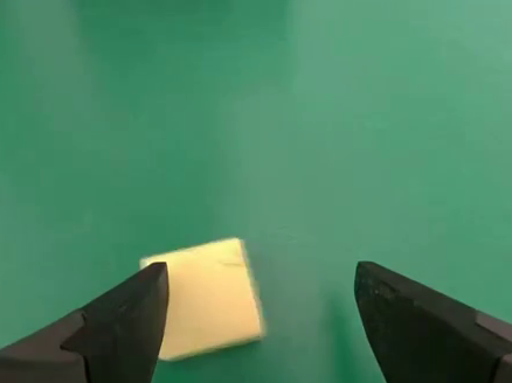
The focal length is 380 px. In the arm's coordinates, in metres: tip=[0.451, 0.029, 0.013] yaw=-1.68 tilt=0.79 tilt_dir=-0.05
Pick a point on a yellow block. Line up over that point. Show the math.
Yellow block: at (198, 297)
Spot straight below the gripper: (259, 288)
Error right in the picture ≈ -0.018 m
Error up in the picture ≈ -0.005 m
Picture right, in the arm's axes = (cos(yaw), sin(yaw)) = (cos(-1.68), sin(-1.68)) = (-0.109, -0.994)
Picture up, in the arm's axes = (-sin(yaw), cos(yaw)) = (0.994, -0.109)
Move = error right × picture right + error up × picture up = -0.018 × (-0.109, -0.994) + (-0.005) × (0.994, -0.109) = (-0.003, 0.018) m
New position = tip + move = (0.451, 0.029) + (-0.003, 0.018) = (0.448, 0.047) m
Distance to move = √((-0.003)² + 0.018²) = 0.018 m
Lined up already (within 0.02 m)? 0.018 < 0.02, so yes
